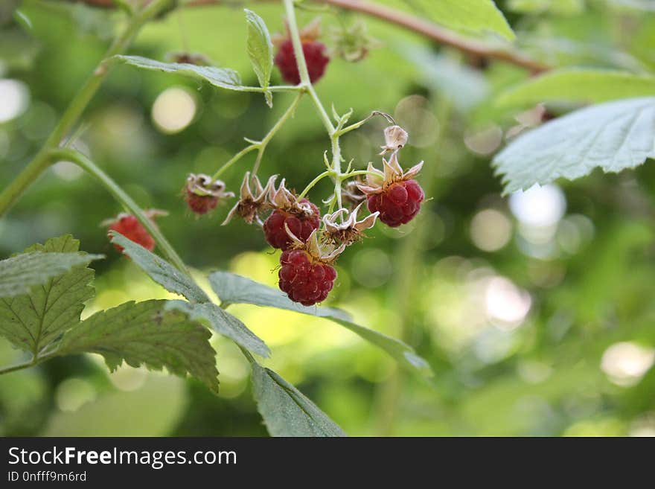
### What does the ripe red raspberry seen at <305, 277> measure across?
Roughly 1.5 centimetres

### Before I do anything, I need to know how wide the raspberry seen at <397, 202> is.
Roughly 1.4 centimetres

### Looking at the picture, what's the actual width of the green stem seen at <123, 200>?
Roughly 0.3 centimetres

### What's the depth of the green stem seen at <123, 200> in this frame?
Roughly 29.6 centimetres

